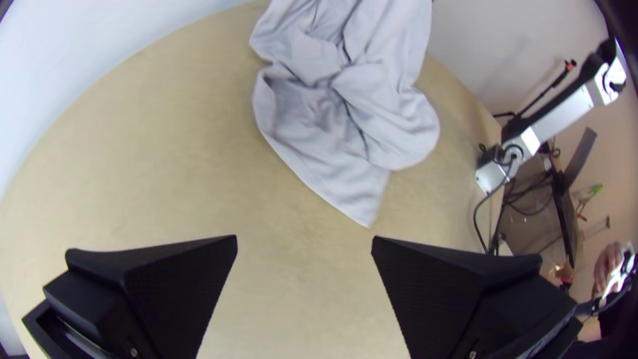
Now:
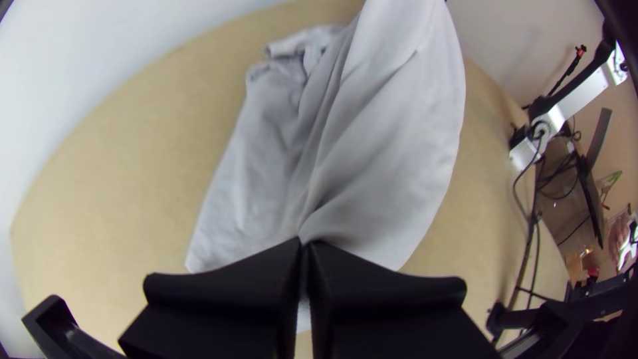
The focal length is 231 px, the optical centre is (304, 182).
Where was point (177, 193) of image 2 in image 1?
[127, 215]
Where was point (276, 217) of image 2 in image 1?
hidden
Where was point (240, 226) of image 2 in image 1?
hidden
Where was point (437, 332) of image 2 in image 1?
on the gripper
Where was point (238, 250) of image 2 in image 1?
hidden
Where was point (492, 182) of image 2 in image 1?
[450, 206]
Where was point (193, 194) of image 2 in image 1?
[140, 217]
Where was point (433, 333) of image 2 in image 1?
on the gripper
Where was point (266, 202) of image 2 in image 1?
[204, 229]
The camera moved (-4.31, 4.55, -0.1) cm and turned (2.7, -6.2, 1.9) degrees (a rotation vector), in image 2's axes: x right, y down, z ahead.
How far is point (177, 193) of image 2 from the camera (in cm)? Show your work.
Match in image 1: (127, 215)
Lens distortion: too large to triangulate
Estimated depth: about 24.3 cm
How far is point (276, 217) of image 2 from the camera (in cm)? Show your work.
Match in image 1: hidden, so can't triangulate
Estimated depth: about 23.7 cm
